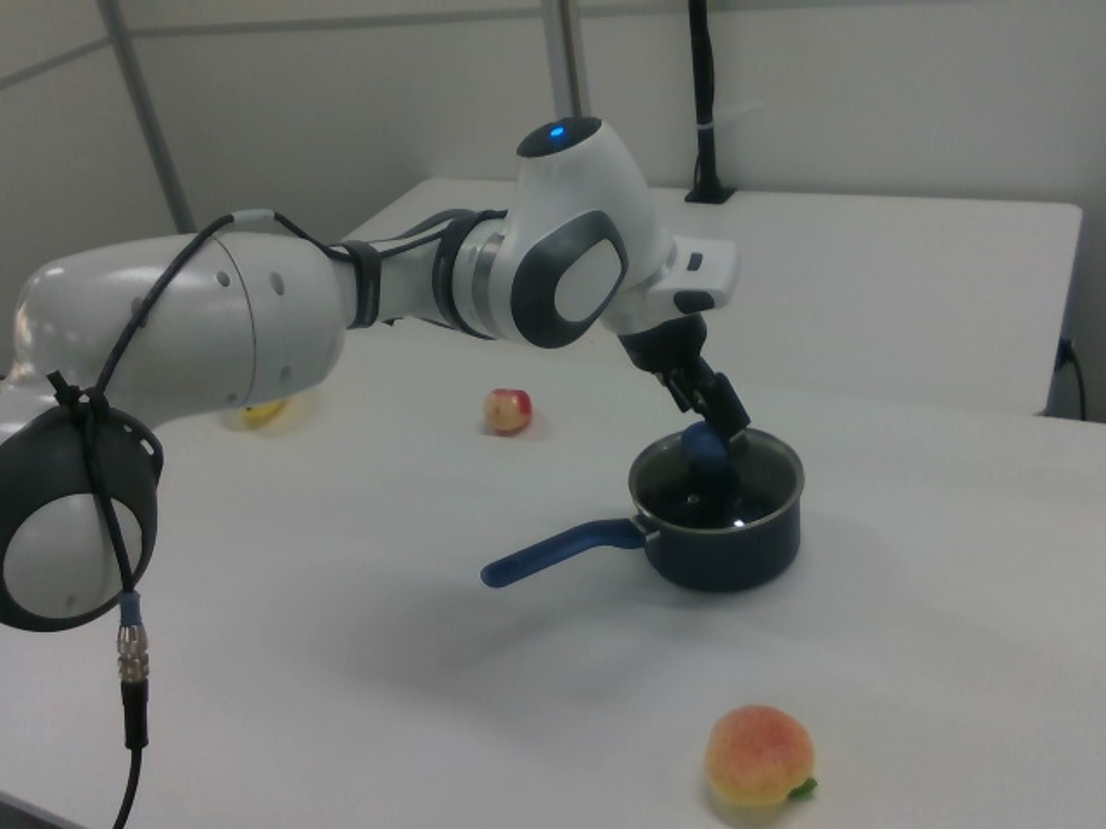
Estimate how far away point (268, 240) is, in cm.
64.2
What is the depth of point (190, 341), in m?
0.590
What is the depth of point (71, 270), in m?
0.575
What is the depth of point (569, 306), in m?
0.778
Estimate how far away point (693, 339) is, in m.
0.905
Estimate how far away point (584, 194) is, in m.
0.786
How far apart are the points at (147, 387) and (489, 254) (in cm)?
28.8
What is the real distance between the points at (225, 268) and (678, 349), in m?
0.418
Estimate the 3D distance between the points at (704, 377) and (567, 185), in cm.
22.6
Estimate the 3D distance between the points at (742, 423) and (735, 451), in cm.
5.1
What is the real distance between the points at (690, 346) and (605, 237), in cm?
16.1
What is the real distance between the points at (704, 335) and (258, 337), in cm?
43.1
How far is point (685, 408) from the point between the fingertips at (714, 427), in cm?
4.4
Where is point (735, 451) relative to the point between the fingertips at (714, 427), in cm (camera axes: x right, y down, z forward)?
1.2, 2.2, -4.6
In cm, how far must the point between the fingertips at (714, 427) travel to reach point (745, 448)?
5.7
